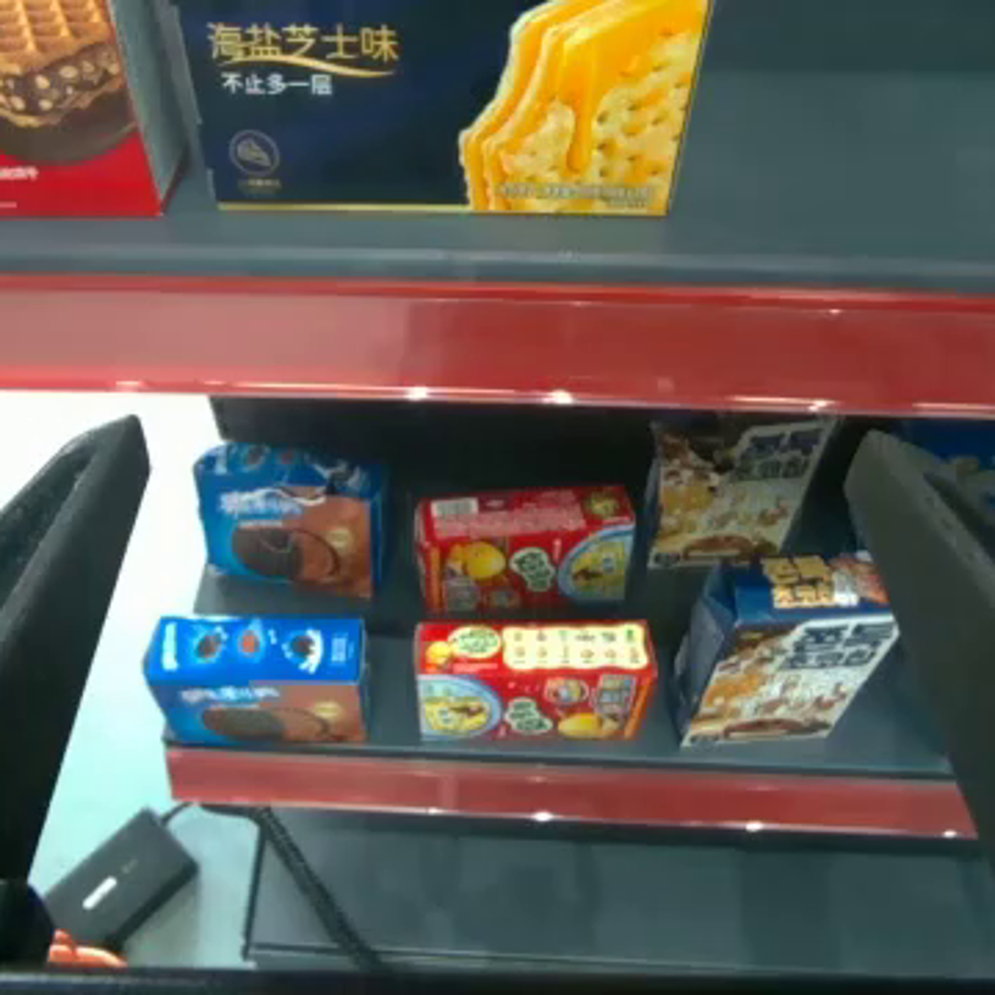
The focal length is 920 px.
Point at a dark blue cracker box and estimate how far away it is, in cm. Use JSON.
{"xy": [255, 678], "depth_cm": 54.3}
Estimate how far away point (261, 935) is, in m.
0.842
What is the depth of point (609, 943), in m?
0.818
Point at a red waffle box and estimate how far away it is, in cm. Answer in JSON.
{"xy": [4, 95], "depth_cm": 28.0}
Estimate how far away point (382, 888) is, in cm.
84.9
